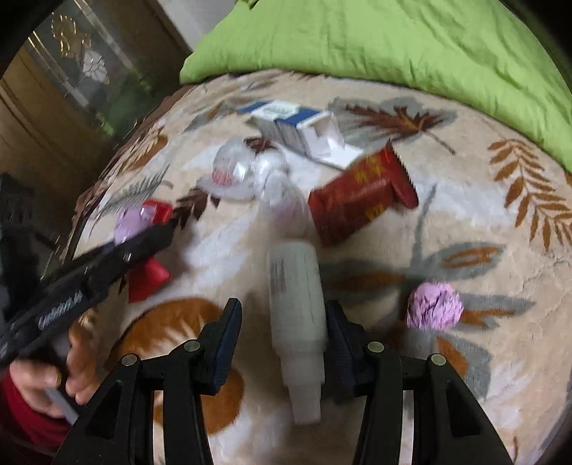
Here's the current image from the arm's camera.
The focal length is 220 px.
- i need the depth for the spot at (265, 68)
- Roughly 306 mm from the viewpoint.
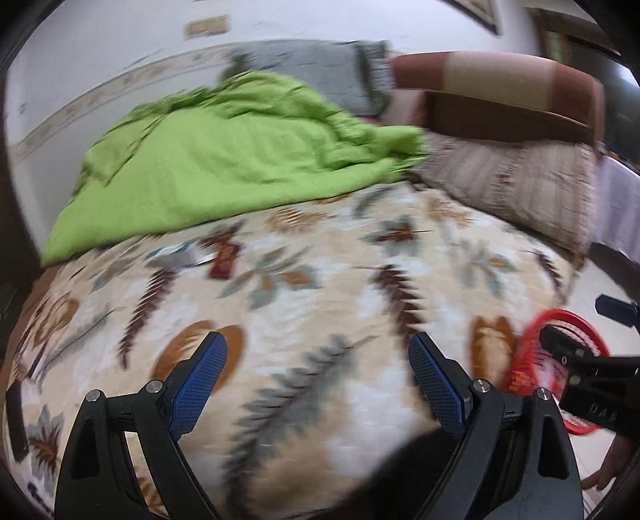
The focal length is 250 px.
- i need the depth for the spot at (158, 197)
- Roughly 510 mm from the viewpoint.
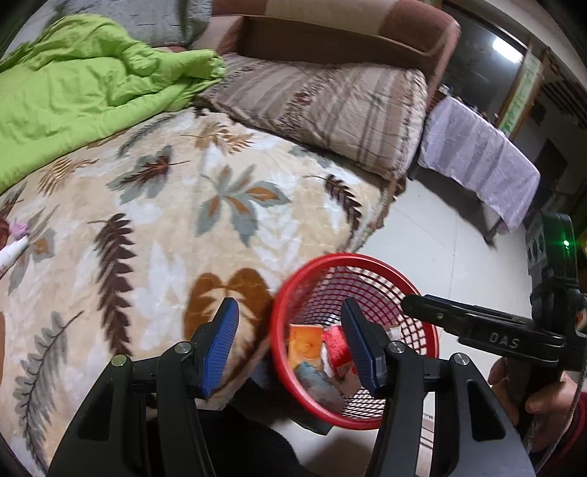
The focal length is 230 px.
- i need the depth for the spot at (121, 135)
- Roughly 391 mm from the viewpoint.
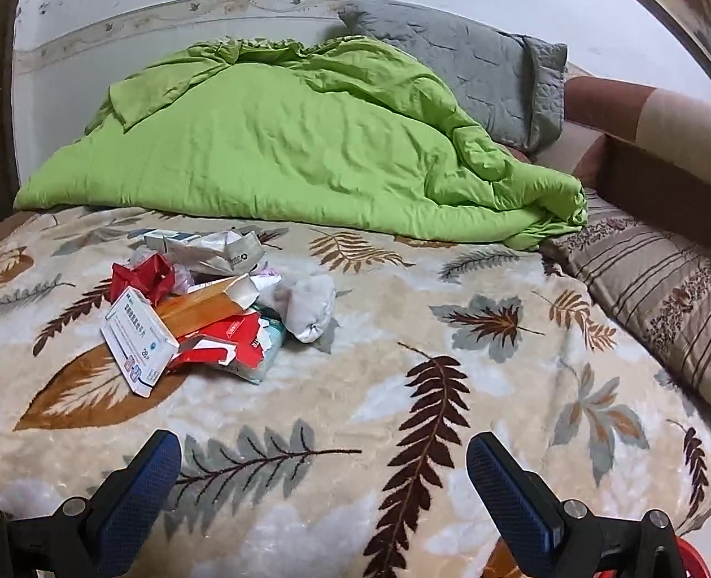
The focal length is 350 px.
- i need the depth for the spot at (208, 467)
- Roughly 183 mm from the viewpoint.
